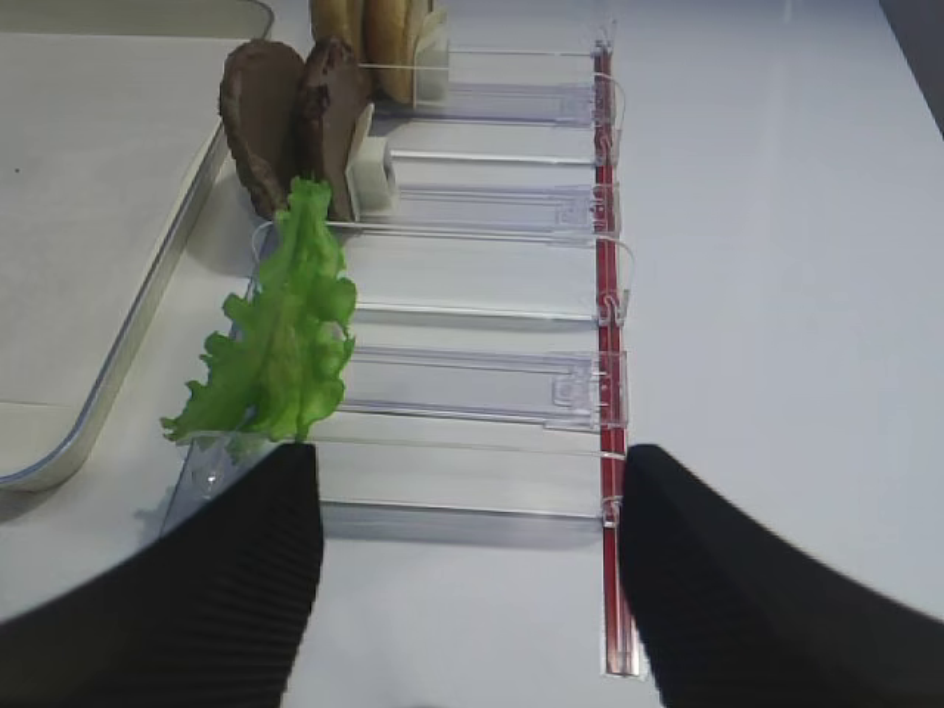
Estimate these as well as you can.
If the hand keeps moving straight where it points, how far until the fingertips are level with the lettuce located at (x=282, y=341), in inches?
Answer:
The lettuce located at (x=282, y=341): 4.8 in.
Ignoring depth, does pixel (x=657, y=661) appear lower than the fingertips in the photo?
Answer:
Yes.
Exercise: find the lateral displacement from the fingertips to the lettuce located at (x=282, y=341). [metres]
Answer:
Approximately 0.064 m to the left.
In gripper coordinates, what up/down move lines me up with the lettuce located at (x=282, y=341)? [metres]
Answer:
It's 0.024 m down.
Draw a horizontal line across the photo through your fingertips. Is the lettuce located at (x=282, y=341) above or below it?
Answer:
In the photo, the lettuce located at (x=282, y=341) is above the fingertips.
